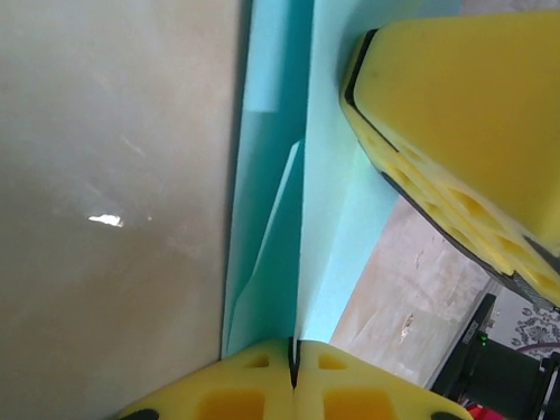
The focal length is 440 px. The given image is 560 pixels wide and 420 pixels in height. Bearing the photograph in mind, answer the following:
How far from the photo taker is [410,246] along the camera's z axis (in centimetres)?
16.5

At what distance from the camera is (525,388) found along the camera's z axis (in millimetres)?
382

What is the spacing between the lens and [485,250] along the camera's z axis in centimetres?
9.6

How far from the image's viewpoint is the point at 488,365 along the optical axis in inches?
15.76

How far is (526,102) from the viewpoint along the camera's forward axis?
61 mm

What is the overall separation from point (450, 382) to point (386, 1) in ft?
1.209

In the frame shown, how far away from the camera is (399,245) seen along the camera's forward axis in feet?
0.502

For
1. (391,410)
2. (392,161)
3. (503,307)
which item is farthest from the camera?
(503,307)

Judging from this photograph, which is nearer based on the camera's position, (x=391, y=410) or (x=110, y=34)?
(x=110, y=34)

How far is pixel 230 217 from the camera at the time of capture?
2.83 inches

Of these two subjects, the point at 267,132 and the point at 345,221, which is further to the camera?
the point at 345,221

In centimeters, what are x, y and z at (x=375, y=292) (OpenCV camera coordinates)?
(3.2, 2.8, 14.7)

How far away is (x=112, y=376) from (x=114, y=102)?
38mm

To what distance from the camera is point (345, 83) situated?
0.078 metres

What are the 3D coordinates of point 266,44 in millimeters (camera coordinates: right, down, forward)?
(-2, -24, 63)

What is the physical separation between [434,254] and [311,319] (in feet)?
0.372

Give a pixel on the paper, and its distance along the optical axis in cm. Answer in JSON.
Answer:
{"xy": [274, 155], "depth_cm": 7.3}
